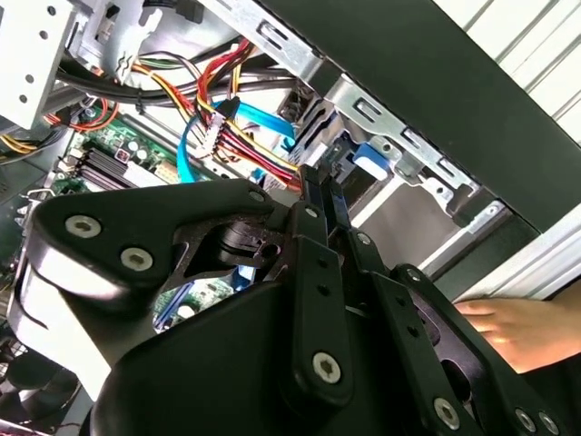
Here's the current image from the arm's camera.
Between the spot at (196,203) and the blue rail at (367,162), the distance is 4 inches.
By my estimate, the blue rail at (367,162) is 7 inches from the camera.
From the lens, the spot at (196,203) is about 4 inches away.
Between the spot at (181,262) and the spot at (70,354), the one lying at greater depth is the spot at (181,262).
A straight line from the spot at (181,262) to the spot at (568,288) would be 19 inches long.
